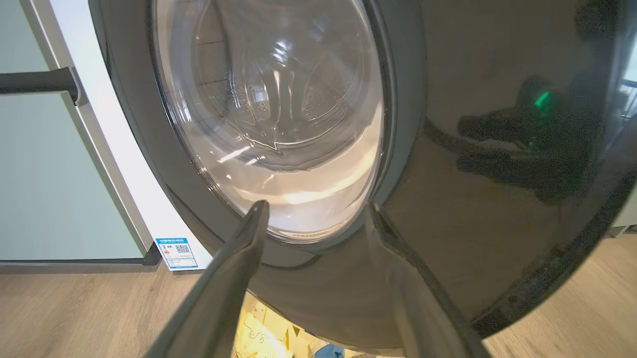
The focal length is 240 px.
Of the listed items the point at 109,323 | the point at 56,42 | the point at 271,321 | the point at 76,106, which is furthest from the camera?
the point at 109,323

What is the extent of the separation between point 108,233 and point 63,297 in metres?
0.263

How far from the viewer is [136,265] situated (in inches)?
25.17

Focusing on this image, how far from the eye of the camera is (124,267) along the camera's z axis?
0.631 metres

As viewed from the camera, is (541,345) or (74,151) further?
(541,345)

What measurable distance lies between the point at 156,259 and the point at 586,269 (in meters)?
1.194

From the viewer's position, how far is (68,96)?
0.341m

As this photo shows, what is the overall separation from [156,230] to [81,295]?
12.02 inches

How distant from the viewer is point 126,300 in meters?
0.563

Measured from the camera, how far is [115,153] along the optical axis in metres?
0.399

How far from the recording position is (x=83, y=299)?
0.560m

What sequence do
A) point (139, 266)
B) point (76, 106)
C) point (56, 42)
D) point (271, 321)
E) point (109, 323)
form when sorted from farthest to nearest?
point (139, 266), point (109, 323), point (271, 321), point (76, 106), point (56, 42)

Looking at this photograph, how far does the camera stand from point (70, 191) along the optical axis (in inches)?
16.93

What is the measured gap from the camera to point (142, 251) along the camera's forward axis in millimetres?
547

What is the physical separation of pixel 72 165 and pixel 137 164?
0.365 ft

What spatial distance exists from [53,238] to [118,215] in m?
0.177

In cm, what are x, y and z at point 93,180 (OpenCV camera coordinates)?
(-40.1, 1.1, 42.4)

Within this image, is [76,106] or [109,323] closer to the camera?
[76,106]

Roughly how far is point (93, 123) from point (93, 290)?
47.1 centimetres

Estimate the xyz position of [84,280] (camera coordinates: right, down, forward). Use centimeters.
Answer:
(-60.3, 27.7, 60.2)

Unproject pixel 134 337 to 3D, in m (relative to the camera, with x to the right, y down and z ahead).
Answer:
(-0.387, 0.346, 0.495)

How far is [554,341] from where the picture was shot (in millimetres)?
505
